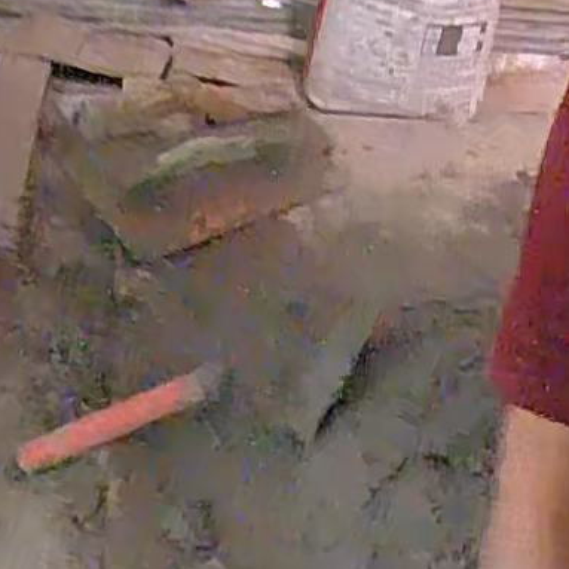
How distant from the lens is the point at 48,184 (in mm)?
921

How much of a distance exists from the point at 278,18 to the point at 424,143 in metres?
0.258

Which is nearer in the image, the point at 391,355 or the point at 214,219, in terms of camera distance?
the point at 391,355

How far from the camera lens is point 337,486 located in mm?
664

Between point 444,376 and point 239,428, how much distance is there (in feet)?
0.547

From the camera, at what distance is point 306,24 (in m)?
1.166

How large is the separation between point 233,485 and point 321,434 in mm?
75

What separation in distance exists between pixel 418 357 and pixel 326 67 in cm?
48.3

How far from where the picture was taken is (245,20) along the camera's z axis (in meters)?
1.160

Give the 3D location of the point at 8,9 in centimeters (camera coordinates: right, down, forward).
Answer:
(-34.3, -34.6, 114.0)

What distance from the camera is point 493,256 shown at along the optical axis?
0.951 m

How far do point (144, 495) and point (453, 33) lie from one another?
648 millimetres

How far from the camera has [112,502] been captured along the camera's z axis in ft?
2.204

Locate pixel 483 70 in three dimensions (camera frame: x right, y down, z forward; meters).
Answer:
(0.257, -0.278, 1.100)

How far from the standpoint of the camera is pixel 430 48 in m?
1.029

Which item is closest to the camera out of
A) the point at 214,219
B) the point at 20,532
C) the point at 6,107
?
the point at 20,532

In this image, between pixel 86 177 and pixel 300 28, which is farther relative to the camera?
pixel 300 28

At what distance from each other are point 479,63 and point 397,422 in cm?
57.9

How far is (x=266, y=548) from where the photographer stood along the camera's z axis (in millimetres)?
639

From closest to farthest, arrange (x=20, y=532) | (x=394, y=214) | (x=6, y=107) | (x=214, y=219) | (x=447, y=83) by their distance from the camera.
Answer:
1. (x=20, y=532)
2. (x=214, y=219)
3. (x=394, y=214)
4. (x=447, y=83)
5. (x=6, y=107)

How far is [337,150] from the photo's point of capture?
1.017 m

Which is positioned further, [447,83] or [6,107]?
[6,107]

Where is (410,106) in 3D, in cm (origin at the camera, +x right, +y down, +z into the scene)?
(16.0, -22.6, 108.8)
